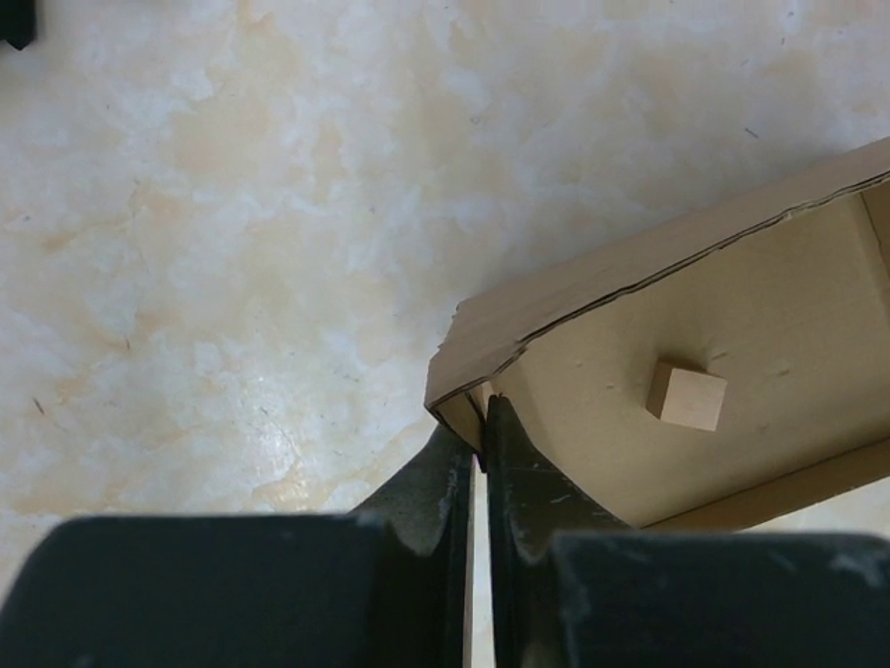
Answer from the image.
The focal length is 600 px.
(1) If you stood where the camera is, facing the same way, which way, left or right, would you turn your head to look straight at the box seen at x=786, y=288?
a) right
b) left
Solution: a)
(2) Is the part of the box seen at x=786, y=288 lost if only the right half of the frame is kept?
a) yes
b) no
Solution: b)
